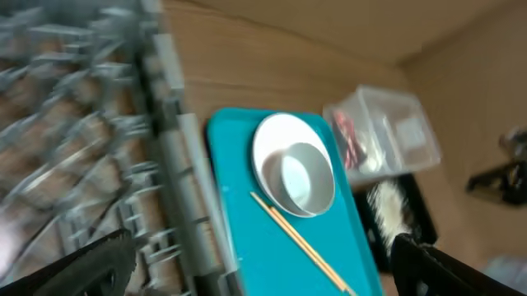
### Should the gripper move down or up in the image if it needs to close in on the teal tray at (278, 270)? Format: JSON
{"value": "down"}

### To put the wooden chopstick at (272, 210) at the teal tray at (278, 270), which way in the frame must it move? Answer with up or down. Format: JSON
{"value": "down"}

### From the camera's viewpoint, is the gripper to the left of the teal tray at (278, 270)? Format: JSON
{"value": true}

### Can you confirm whether the gripper is to the right of the wooden chopstick at (272, 210)? Format: JSON
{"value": false}

